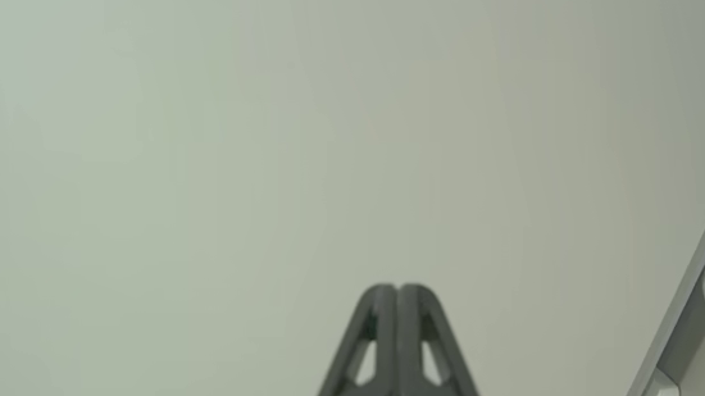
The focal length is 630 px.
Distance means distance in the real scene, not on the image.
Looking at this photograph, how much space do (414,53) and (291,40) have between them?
5.14 inches

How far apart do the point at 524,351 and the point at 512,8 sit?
1.479 ft

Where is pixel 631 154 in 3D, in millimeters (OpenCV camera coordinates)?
(324, -52, 717)

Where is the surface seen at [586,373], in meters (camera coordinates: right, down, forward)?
(0.331, 0.248, 0.849)

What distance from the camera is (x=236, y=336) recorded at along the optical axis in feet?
2.802

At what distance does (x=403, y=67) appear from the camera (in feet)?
2.279

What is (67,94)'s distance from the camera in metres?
0.730

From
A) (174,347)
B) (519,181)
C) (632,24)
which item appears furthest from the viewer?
(174,347)

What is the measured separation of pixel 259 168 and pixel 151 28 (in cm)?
18.3

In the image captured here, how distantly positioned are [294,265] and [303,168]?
13.4cm

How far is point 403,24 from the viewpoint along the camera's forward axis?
0.677m

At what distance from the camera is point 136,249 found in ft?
2.642

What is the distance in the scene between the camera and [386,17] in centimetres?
67.5

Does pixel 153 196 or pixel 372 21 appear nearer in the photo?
pixel 372 21

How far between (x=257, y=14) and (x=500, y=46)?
25.7 centimetres

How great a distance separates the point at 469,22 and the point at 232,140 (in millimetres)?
293

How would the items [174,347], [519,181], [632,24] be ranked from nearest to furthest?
[632,24] → [519,181] → [174,347]

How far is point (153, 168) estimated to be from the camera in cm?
76.0

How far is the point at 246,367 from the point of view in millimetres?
876

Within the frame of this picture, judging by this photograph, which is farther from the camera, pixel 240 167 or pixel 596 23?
pixel 240 167

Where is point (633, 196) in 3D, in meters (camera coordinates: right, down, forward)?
(0.339, -0.003, 0.737)

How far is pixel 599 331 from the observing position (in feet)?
2.685
